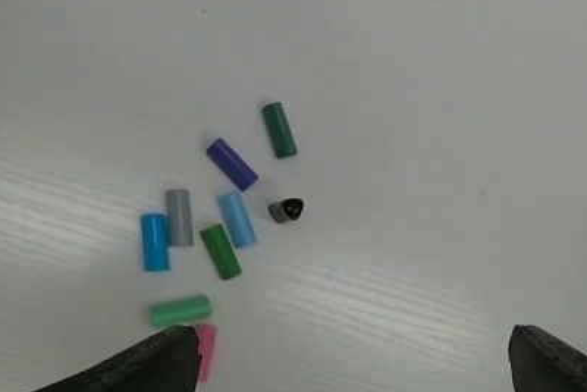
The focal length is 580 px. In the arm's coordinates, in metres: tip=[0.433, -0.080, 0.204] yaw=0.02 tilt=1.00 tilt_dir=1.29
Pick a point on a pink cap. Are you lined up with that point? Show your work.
Pink cap: at (210, 338)
Going straight down, the gripper lands at: (226, 317)
Offset right in the image ~ -0.009 m
Offset up in the image ~ -0.011 m
Image right, in the arm's axes = (cos(yaw), sin(yaw)) = (cos(0.02), sin(0.02)) = (1.000, 0.020)
Image up, in the arm's axes = (-sin(yaw), cos(yaw)) = (-0.020, 1.000)
Move = offset right * image right + offset up * image up = -0.009 * (1.000, 0.020) + (-0.011) * (-0.020, 1.000) = (-0.009, -0.011) m
Goal = tip + move = (0.433, -0.080) + (-0.009, -0.011) = (0.424, -0.091) m
Length of the move = sqrt((-0.009)**2 + (-0.011)**2) = 0.014 m
Lined up (within 0.02 m)? 0.014 < 0.02, so yes
